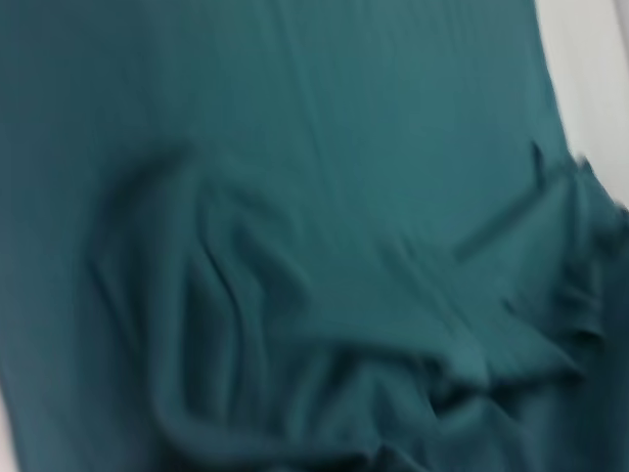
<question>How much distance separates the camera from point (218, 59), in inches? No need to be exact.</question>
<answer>11 in</answer>
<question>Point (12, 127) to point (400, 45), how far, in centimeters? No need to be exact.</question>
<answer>25 cm</answer>
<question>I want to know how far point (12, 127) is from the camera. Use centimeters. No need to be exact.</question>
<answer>20 cm</answer>
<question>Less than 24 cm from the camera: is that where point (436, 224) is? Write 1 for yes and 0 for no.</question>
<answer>0</answer>
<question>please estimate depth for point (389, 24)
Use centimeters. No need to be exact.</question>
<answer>38 cm</answer>
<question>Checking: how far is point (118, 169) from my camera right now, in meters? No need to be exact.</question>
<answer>0.23 m</answer>
